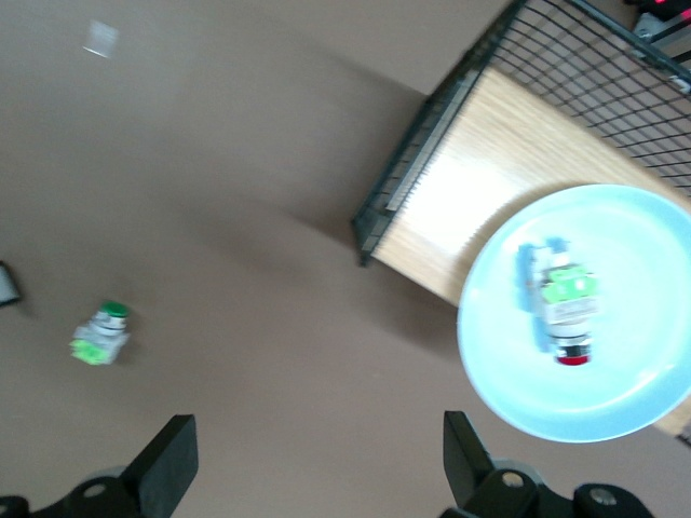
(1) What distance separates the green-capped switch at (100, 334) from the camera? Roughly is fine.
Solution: 45 cm.
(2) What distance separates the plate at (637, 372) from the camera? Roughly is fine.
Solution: 31 cm.
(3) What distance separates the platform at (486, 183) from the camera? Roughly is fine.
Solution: 29 cm.
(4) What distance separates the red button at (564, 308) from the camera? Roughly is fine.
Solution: 27 cm.
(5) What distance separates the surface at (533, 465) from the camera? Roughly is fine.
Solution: 50 cm.
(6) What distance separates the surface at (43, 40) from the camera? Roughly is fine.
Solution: 42 cm.
